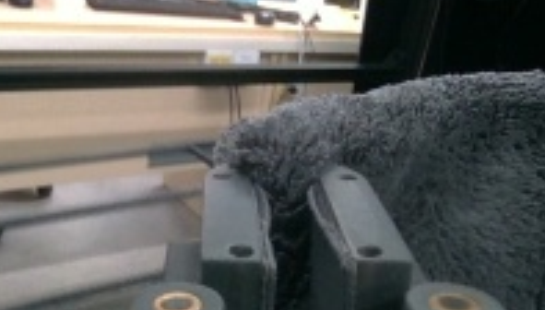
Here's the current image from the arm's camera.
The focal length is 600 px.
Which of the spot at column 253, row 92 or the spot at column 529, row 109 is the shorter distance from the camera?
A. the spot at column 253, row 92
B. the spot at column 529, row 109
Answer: B.
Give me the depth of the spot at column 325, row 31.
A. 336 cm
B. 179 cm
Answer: B.
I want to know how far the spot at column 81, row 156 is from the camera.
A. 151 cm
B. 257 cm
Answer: A.
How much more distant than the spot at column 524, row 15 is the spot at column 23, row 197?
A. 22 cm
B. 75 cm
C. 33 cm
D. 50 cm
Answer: D.
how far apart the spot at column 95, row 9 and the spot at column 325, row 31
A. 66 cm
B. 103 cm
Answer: A.
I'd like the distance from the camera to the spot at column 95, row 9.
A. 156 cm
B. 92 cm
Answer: A.
